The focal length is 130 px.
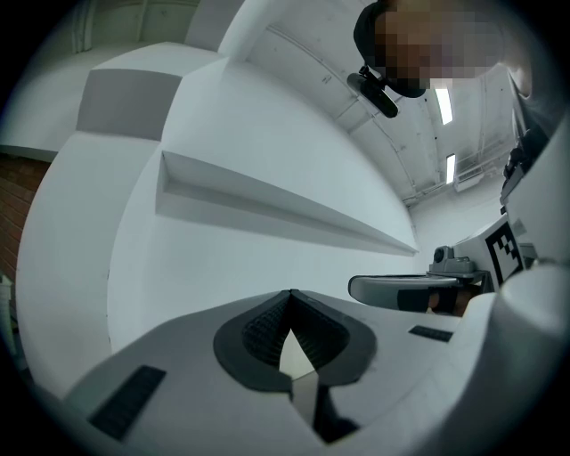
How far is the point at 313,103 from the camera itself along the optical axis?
50.07 inches

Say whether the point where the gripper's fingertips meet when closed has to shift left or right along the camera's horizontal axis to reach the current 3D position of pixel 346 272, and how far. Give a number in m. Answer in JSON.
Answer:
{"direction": "right", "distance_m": 0.390}

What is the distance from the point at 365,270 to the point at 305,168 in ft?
3.009

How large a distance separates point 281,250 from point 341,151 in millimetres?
1062

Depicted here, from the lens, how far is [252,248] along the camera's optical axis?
0.521m

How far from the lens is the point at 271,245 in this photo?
574 mm

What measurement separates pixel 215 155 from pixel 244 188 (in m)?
0.162

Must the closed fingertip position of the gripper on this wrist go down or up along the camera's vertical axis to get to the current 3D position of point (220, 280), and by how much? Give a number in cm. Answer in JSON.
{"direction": "down", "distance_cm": 13.4}

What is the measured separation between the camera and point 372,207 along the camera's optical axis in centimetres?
107.9

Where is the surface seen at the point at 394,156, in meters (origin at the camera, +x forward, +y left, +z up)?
(1.888, -1.964, 1.267)

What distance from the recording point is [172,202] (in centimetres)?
39.0

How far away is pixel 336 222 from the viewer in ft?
2.737

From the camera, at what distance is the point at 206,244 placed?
1.396 feet

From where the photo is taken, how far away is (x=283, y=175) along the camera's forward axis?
0.531m

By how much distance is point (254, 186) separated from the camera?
0.488m

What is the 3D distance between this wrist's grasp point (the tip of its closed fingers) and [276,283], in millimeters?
462

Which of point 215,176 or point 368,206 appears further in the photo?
point 368,206

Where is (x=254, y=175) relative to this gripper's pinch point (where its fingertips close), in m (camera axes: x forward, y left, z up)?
(0.333, 0.121, 0.231)

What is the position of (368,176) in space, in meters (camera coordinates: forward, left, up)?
(1.333, -0.918, 0.555)

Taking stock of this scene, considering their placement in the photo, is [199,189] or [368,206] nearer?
[199,189]

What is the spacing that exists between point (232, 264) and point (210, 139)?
0.453m

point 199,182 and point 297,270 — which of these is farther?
point 297,270

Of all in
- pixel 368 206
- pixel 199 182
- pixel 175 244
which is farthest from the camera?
pixel 368 206

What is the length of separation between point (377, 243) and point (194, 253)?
1547mm

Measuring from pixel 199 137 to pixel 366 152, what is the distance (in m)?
2.435

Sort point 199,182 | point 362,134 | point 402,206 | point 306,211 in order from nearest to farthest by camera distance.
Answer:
point 199,182, point 306,211, point 362,134, point 402,206

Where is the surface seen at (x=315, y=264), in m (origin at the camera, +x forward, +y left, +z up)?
(0.688, -0.153, -0.203)
